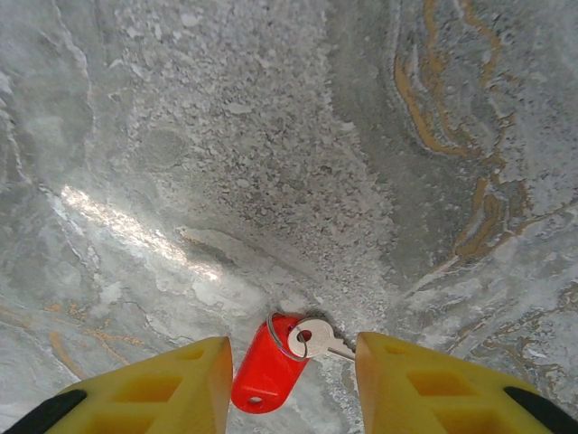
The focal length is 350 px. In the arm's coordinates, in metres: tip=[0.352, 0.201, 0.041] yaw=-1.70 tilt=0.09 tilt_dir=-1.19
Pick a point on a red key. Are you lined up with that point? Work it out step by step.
Red key: at (267, 375)
Spot straight below the gripper: (286, 293)
Offset right in the picture ≈ -0.008 m
Offset up in the picture ≈ -0.033 m
Picture right, in the arm's axes = (cos(yaw), sin(yaw)) = (cos(-1.70), sin(-1.70)) = (-0.129, -0.992)
Picture up, in the arm's axes = (-sin(yaw), cos(yaw)) = (0.992, -0.129)
Move = offset right · picture right + offset up · picture up = -0.008 · (-0.129, -0.992) + (-0.033) · (0.992, -0.129) = (-0.032, 0.012) m
New position = tip + move = (0.352, 0.201) + (-0.032, 0.012) = (0.320, 0.213) m
Length of the move = √((-0.032)² + 0.012²) = 0.034 m
Lined up (within 0.02 m)? 0.034 ≥ 0.02, so no
